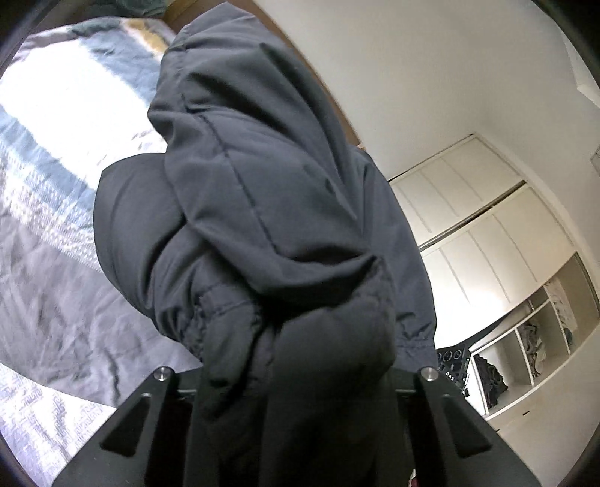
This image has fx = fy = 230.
Let me know whether the spot at pixel (456, 294) is farther from the camera than 0.84 metres. Answer: yes
Let me know whether the spot at pixel (359, 106) is farther from the camera than 0.6 metres. Answer: yes
Let me know whether the spot at pixel (474, 315) is farther from the camera than 3 metres. Answer: no
Let me know whether the spot at pixel (398, 90) is farther from the camera than 0.6 metres. Answer: yes
